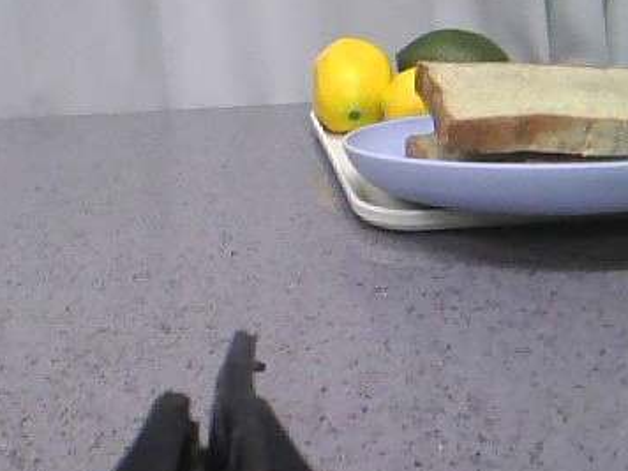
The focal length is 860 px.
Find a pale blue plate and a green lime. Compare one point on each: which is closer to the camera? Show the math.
Pale blue plate: at (604, 186), depth ≈ 38.2 cm
Green lime: at (443, 44), depth ≈ 62.1 cm
Depths: 38.2 < 62.1
Closer to the camera: pale blue plate
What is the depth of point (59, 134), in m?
0.709
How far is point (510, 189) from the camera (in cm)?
39.4
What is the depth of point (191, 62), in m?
0.758
